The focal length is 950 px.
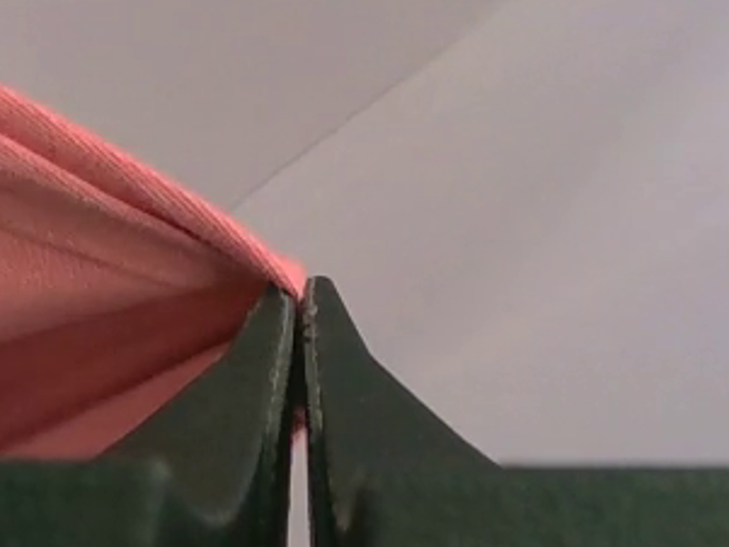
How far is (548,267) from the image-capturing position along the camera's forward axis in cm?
48.7

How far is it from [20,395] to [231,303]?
0.036 meters

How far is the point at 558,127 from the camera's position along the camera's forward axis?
52.5 cm

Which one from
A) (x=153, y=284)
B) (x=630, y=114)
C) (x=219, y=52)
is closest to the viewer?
(x=153, y=284)

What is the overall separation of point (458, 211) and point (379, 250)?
6.3 centimetres

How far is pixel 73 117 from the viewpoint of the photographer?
0.685 meters

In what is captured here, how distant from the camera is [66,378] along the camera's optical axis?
0.146 metres

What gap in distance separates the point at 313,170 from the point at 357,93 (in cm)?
6.5

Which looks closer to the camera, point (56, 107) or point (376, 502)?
point (376, 502)

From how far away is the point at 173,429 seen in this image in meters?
0.087

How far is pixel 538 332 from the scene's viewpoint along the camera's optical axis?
473 mm

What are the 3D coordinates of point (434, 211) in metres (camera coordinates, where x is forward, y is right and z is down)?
(0.574, 0.041, -0.038)

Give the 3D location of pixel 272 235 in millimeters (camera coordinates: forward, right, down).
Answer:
(694, -68, -28)

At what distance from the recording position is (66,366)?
0.479 feet

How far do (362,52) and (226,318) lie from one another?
53.0 centimetres

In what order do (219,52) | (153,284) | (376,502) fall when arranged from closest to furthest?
(376,502), (153,284), (219,52)

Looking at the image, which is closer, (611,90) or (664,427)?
(664,427)

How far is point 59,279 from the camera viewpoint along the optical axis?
0.140 metres

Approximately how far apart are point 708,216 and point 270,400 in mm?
373

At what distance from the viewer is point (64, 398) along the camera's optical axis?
0.483ft

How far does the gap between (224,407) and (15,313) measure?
0.200 ft

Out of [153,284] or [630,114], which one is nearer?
[153,284]

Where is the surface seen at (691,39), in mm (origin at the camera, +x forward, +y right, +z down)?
(481, 165, -119)
